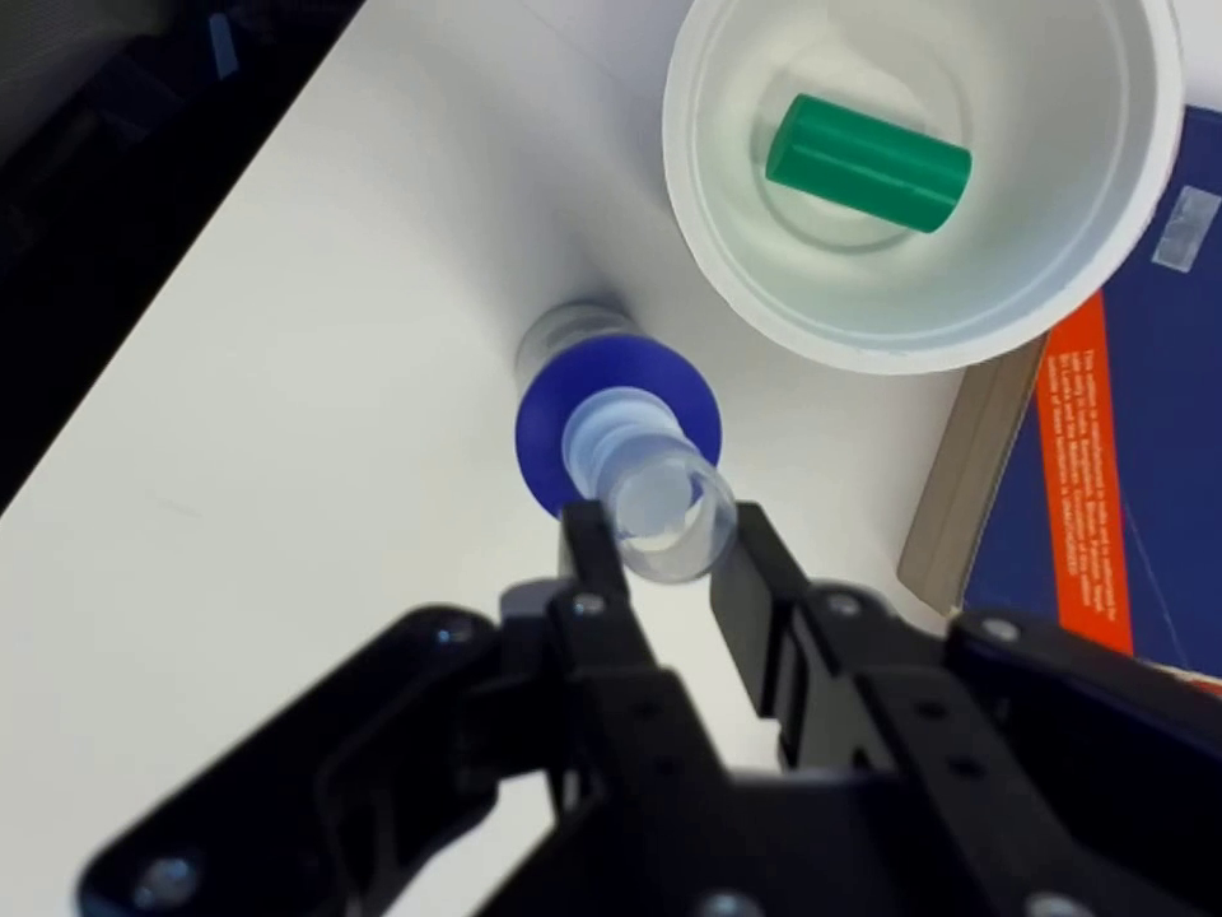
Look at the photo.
[INFO] the green cylinder at column 868, row 164 observed depth: 31.8 centimetres.
[INFO] the white bowl at column 723, row 273 z-depth: 30.2 centimetres.
[INFO] the white bowl at column 723, row 273 to the bottle at column 545, row 440 straight line: 10.4 centimetres.
[INFO] camera depth of the bottle at column 545, row 440: 23.9 centimetres.
[INFO] real length of the green cylinder at column 868, row 164: 6.6 centimetres.
